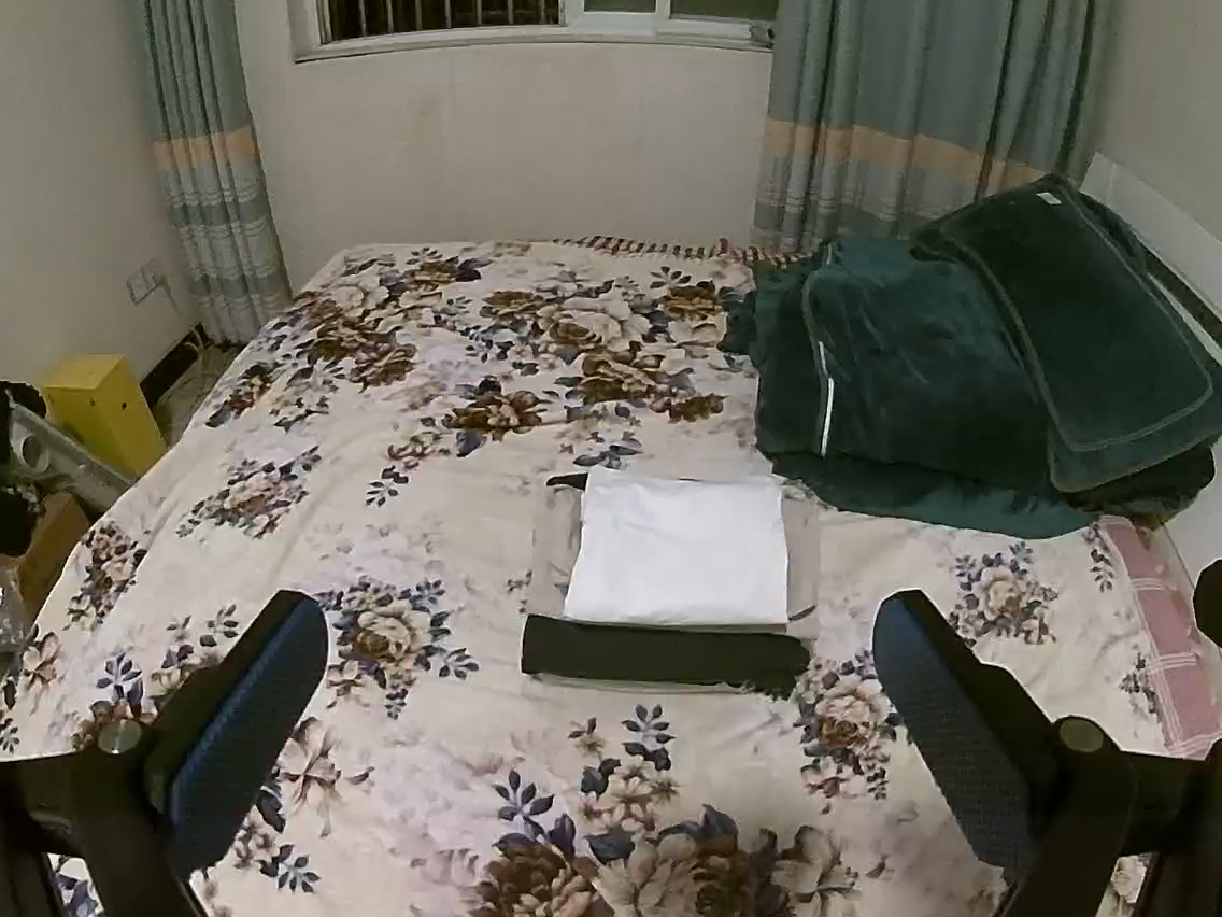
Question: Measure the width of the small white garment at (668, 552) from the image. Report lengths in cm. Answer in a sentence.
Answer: The small white garment at (668, 552) is roughly 21.5 cm across.

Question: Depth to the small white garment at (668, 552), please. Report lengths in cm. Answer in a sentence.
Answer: In camera coordinates, the small white garment at (668, 552) has a depth of 66.5 cm.

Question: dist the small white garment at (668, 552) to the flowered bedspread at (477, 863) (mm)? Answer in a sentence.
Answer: Measured point to point, the small white garment at (668, 552) and the flowered bedspread at (477, 863) are 391 mm apart.

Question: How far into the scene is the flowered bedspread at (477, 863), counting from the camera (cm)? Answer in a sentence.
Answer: Along the camera's viewing axis, the flowered bedspread at (477, 863) is 54.3 cm out.

